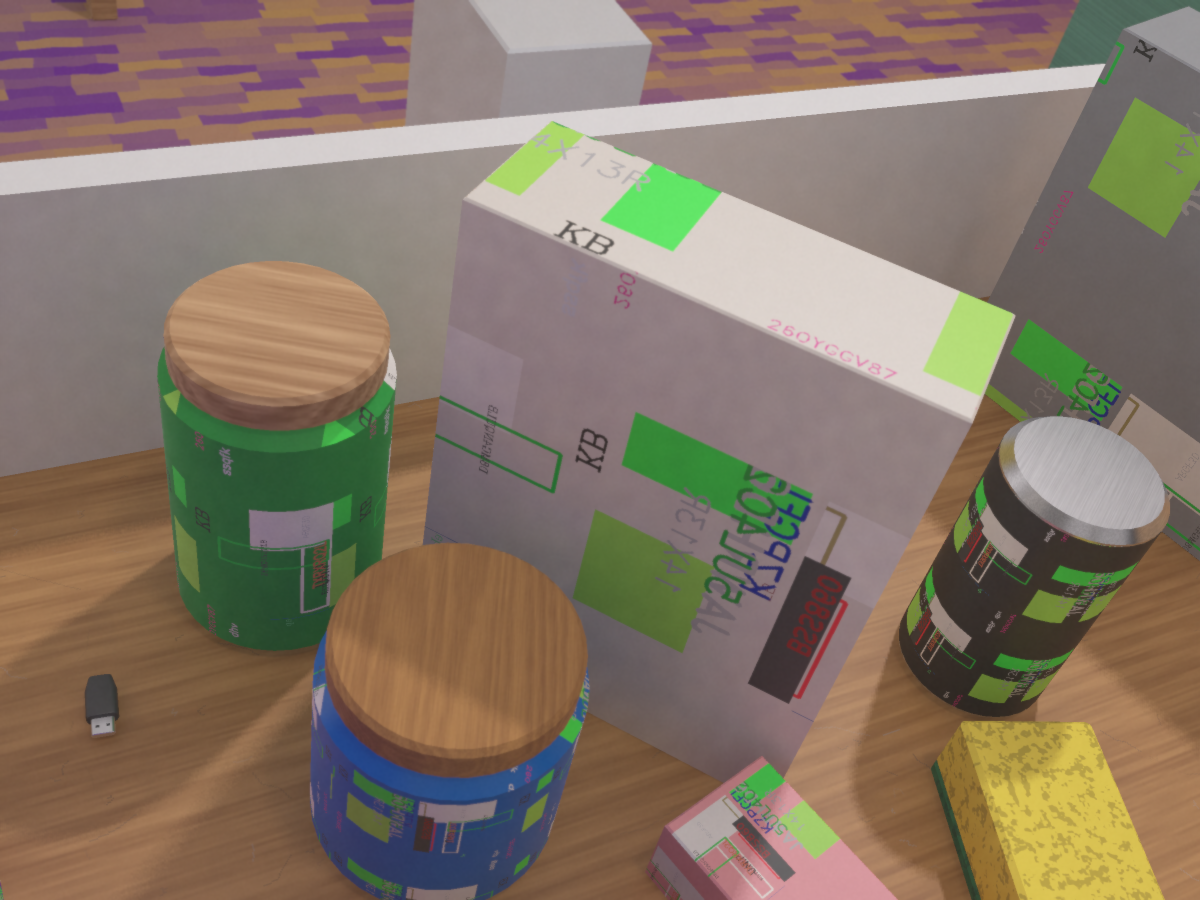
please estimate depth for the box at (694, 433)
Tell me briefly.
15.4 inches, roughly.

Estimate the distance between the camera and the plug at (101, 705). Tell me briefly.
Around 18.3 inches.

Quick one: depth of the jar at (444, 722)? Answer in a sentence.
It's roughly 14.8 inches from the lens.

what depth is the can at (1031, 564) at
Tell me briefly.
Roughly 18.6 inches from the viewpoint.

The spot at (882, 127) or the spot at (251, 690), which one's closer? Tell me briefly.
Going with the spot at (251, 690).

What's the distance from my viewpoint to the spot at (241, 469)? Tell me briefly.
Maybe 16.7 inches.

How far away from the viewer does the spot at (6, 336) sit? Tell me briefly.
Approximately 19.3 inches.

